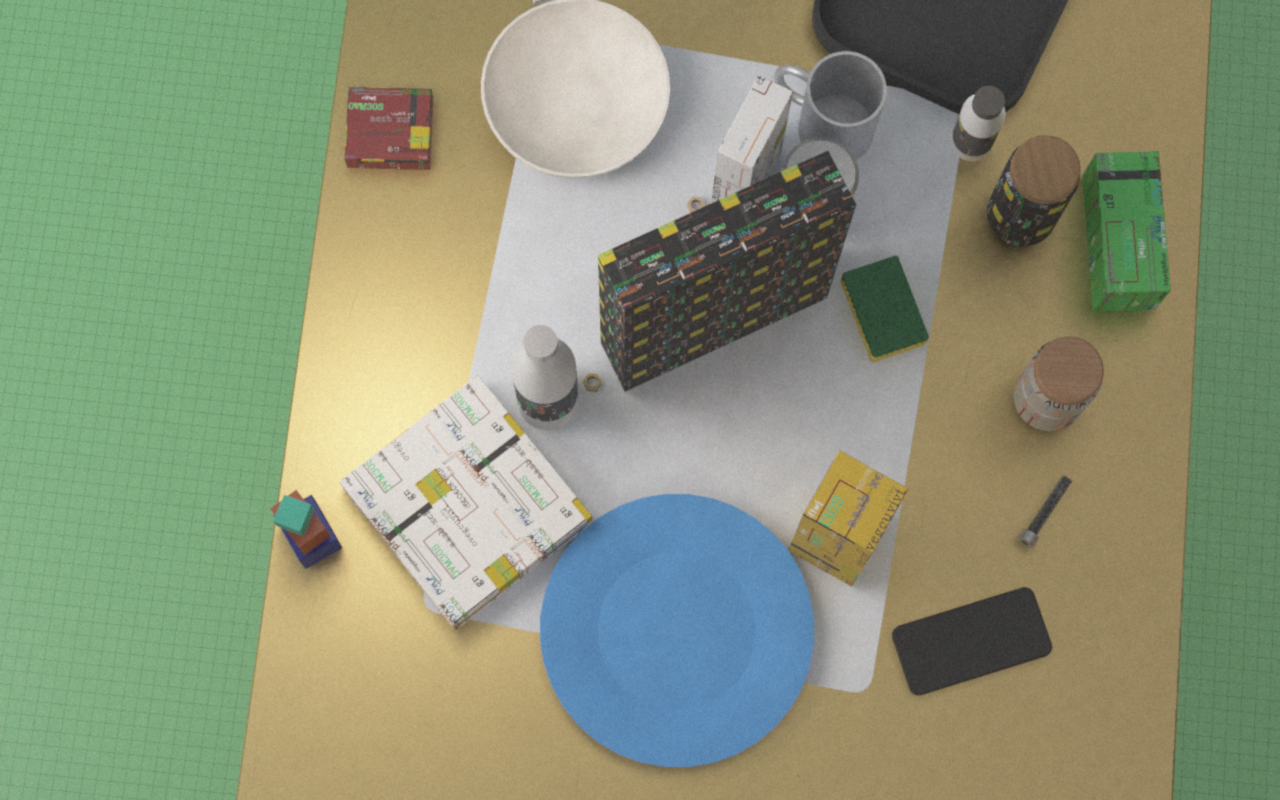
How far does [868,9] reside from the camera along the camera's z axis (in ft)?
7.944

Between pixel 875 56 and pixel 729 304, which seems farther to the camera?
pixel 875 56

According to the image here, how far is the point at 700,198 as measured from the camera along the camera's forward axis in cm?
236.8

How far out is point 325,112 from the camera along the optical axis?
3.129 m

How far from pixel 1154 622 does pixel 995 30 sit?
0.620 metres

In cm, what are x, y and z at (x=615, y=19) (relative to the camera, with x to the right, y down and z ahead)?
(-2.5, -38.1, 237.8)

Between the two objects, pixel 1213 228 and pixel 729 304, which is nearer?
pixel 729 304

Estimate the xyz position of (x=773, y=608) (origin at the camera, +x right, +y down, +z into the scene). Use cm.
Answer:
(12.8, 20.0, 227.3)

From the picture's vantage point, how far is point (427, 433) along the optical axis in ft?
7.485

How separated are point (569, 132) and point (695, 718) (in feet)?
1.969

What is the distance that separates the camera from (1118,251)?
2.295 m

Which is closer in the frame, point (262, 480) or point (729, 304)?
point (729, 304)

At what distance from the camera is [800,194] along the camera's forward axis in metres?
2.061

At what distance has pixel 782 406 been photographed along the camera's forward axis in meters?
2.329

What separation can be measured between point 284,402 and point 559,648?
0.898 m

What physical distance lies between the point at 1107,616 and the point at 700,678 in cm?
39.7

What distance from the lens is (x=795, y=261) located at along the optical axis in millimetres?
2151
